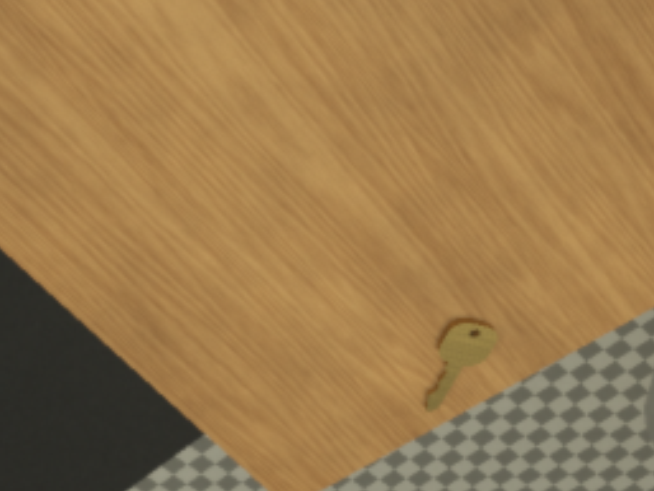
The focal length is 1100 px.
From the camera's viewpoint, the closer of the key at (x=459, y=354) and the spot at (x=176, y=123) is the spot at (x=176, y=123).
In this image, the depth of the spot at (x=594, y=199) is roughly 0.415 m.
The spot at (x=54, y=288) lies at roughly 0.399 m from the camera.
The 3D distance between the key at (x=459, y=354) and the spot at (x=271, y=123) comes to 0.129 m.
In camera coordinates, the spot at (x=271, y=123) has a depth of 0.373 m.
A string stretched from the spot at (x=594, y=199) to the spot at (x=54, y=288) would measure 0.197 m.
